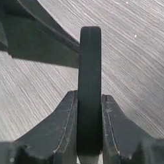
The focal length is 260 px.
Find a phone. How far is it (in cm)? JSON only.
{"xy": [91, 78], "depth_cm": 13.0}
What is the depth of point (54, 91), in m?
0.361
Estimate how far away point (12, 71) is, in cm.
42.2
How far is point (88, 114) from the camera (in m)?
0.122
